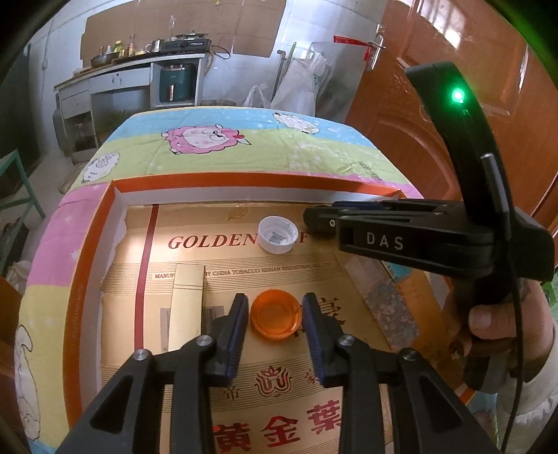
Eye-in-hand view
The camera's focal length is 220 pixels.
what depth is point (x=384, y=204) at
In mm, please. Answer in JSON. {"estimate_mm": 163}
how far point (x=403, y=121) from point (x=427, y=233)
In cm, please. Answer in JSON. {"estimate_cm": 73.1}
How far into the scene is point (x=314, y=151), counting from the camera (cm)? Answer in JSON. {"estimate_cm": 30.1}
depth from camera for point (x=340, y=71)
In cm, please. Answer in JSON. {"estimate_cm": 109.0}
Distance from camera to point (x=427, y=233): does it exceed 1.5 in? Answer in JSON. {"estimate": true}
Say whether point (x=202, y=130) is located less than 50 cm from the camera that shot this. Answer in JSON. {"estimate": true}
